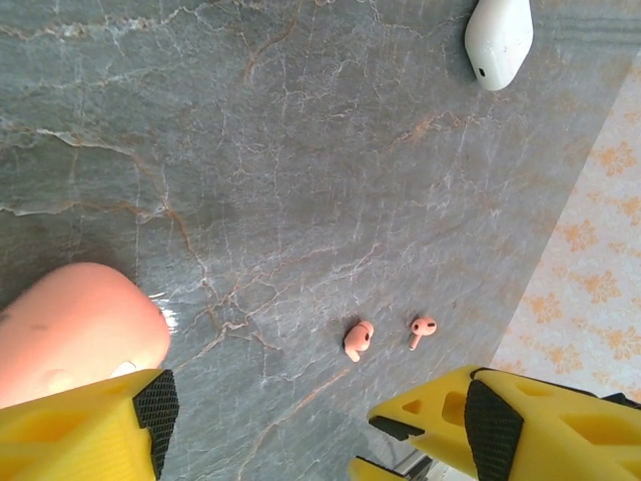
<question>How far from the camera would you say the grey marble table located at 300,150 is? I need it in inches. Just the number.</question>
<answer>6.5</answer>
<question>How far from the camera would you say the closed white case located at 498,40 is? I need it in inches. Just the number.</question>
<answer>8.4</answer>
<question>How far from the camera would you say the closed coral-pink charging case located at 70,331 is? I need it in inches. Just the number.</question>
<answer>4.0</answer>
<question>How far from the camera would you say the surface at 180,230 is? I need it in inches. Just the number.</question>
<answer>5.4</answer>
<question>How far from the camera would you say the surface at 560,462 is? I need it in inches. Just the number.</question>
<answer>2.4</answer>
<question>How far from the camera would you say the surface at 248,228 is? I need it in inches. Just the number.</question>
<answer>6.3</answer>
